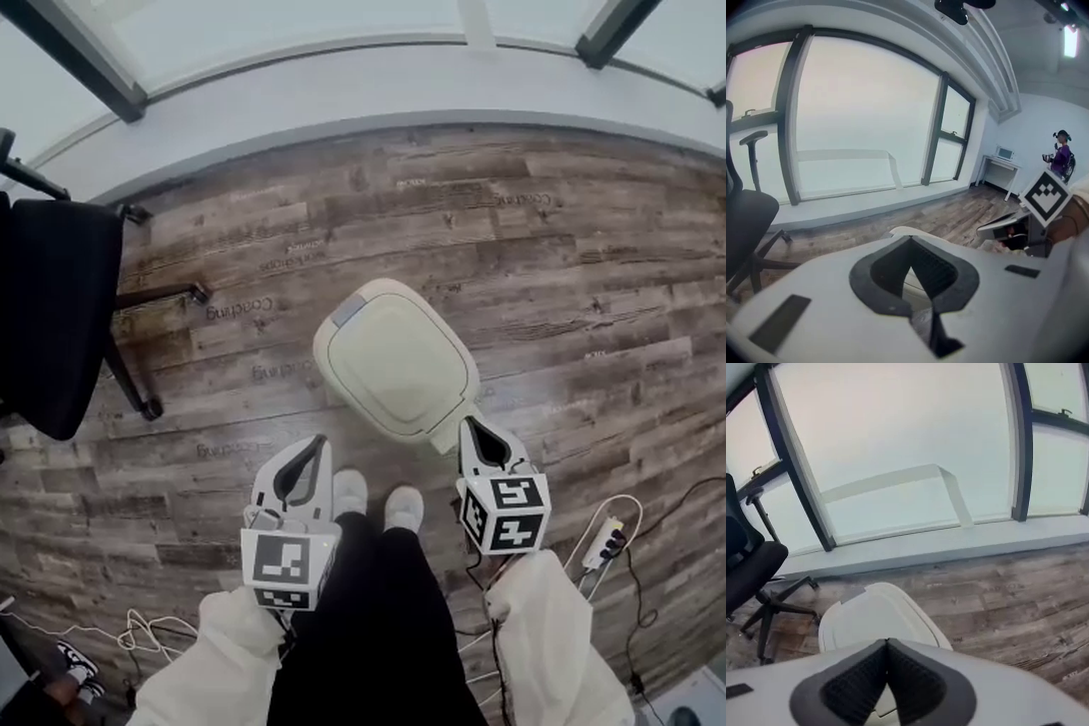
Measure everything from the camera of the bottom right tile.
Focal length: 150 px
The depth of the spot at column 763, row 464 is 0.92 metres.
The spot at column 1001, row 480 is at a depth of 1.11 metres.
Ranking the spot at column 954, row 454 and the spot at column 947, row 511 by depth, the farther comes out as the spot at column 947, row 511.
